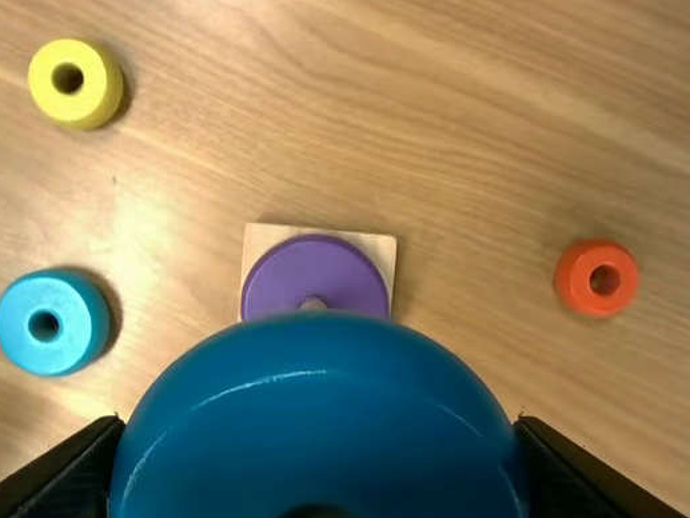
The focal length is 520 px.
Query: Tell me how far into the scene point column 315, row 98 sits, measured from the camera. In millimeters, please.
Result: Approximately 294 millimeters.
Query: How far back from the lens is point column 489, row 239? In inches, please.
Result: Approximately 12.0 inches.
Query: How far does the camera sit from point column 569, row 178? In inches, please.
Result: Approximately 12.0 inches.
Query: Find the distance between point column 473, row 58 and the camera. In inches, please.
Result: Approximately 11.6 inches.
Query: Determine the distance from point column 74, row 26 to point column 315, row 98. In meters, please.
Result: Approximately 0.144 meters.
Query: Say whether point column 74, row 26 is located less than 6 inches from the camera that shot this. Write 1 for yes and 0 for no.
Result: 0
